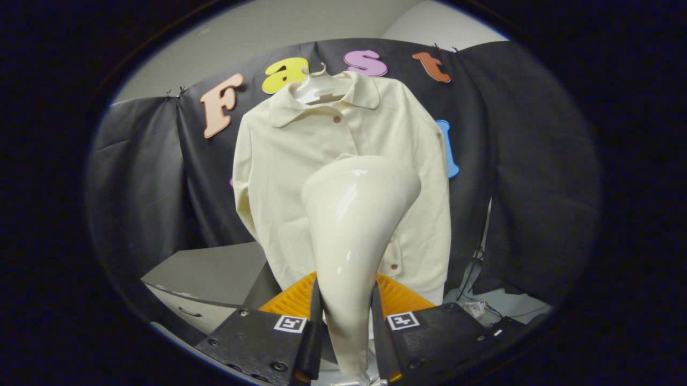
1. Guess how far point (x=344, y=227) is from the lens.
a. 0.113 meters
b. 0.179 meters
a
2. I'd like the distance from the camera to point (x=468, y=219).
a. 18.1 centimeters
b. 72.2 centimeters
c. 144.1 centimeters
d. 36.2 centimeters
b
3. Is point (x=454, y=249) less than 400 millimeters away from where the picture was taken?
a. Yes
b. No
b
